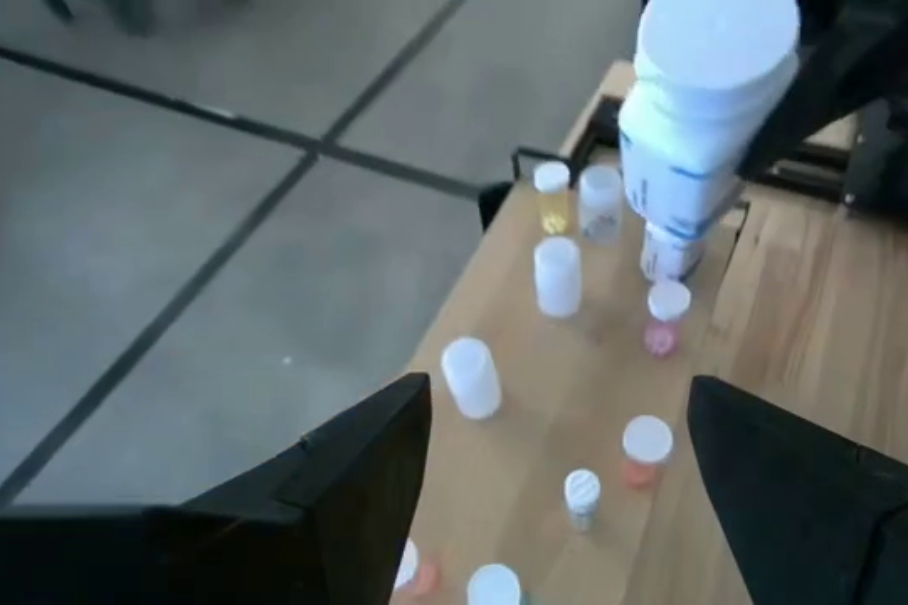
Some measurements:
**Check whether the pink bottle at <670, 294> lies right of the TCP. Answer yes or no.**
yes

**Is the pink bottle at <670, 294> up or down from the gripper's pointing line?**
Move down.

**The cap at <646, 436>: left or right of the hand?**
Right, judging by the image.

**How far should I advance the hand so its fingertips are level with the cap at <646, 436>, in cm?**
Around 16.1 cm forward.

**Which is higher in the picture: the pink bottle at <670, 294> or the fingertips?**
In the picture, the pink bottle at <670, 294> appears higher than the fingertips.

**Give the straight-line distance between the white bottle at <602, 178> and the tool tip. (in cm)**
It's 32.9 cm.

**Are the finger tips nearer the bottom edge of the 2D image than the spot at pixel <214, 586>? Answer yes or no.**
No.

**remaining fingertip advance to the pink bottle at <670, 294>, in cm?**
Something like 23.4 cm.

